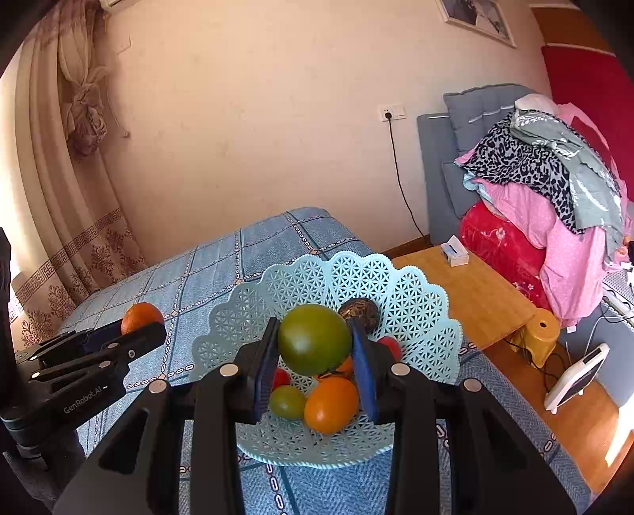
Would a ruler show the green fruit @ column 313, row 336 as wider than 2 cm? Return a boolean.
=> True
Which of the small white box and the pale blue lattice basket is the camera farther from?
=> The small white box
